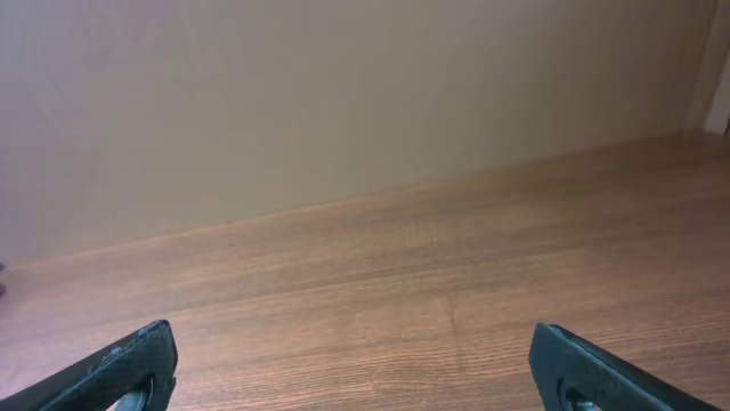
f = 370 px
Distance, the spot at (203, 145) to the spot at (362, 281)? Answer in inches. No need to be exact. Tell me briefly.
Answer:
Around 14 in.
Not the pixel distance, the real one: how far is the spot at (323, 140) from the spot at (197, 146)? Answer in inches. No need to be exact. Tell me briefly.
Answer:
The distance is about 8 in.
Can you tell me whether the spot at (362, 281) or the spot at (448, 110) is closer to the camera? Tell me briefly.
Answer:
The spot at (362, 281), it seems.
